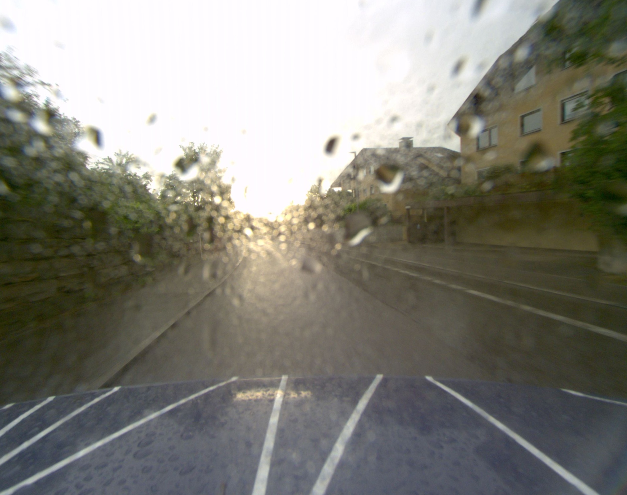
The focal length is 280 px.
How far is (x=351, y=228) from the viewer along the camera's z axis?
26.3 m

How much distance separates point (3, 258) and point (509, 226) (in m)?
20.8

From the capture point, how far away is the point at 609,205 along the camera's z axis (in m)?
7.62

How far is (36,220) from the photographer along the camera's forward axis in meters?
5.08

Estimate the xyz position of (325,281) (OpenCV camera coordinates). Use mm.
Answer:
(320, 1116, 9401)

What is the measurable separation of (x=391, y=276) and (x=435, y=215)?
48.4ft

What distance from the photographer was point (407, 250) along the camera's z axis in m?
18.0

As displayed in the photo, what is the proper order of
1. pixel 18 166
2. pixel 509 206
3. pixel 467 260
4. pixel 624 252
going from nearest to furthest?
1. pixel 18 166
2. pixel 624 252
3. pixel 467 260
4. pixel 509 206

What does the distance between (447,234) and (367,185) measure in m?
22.7

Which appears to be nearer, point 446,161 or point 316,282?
point 316,282

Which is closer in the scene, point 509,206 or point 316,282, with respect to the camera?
point 316,282

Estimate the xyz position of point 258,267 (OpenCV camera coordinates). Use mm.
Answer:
(-2706, 919, 13074)

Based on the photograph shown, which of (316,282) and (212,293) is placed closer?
(212,293)

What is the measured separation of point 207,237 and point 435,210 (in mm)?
20317

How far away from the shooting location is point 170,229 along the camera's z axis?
49.1 feet

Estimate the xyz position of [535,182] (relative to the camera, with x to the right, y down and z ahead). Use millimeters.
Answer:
(9857, -2961, 13584)

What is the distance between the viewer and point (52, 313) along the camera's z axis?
5006mm

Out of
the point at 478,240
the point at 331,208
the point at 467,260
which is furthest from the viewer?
the point at 331,208

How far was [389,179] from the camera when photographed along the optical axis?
3340cm

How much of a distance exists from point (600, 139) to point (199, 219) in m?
26.6

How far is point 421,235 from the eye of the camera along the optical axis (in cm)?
2085

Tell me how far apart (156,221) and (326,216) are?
24.0 metres

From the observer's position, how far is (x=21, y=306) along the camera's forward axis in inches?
170
